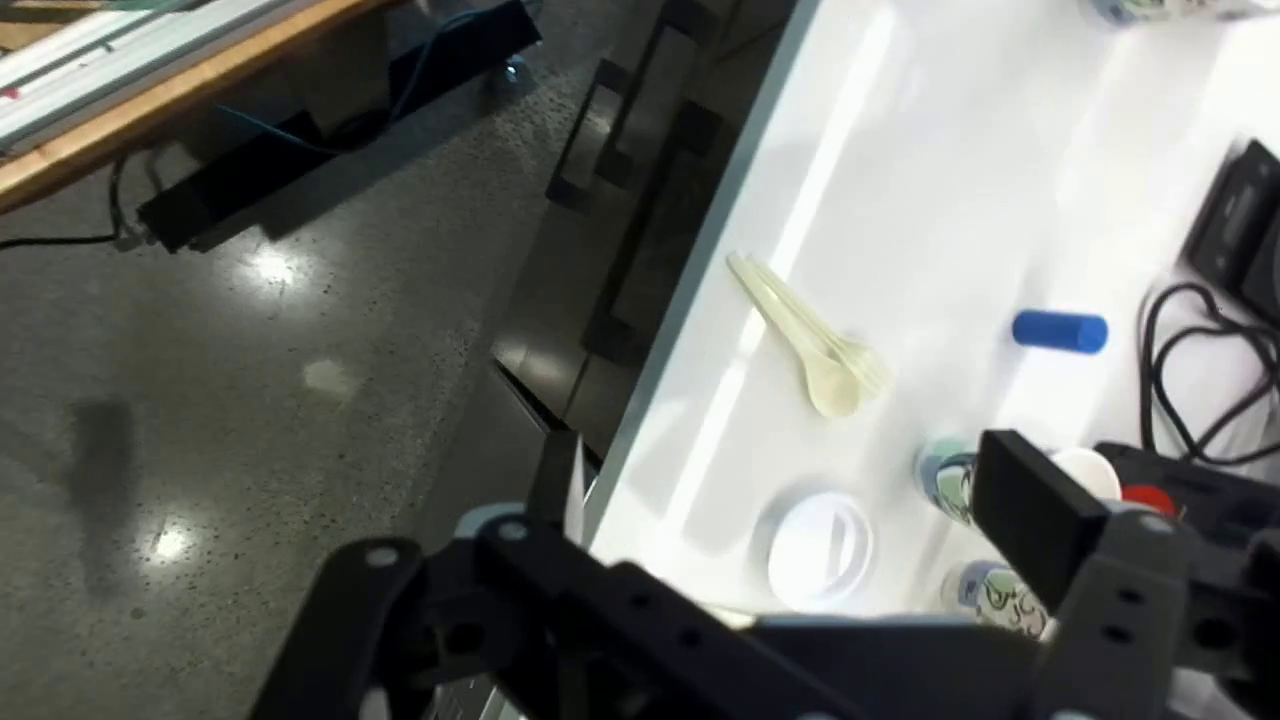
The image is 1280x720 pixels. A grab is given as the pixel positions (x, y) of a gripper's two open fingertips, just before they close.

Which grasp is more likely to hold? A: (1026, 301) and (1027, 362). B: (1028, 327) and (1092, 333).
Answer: B

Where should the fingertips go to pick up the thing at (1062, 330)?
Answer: [[1041, 292], [1080, 373]]

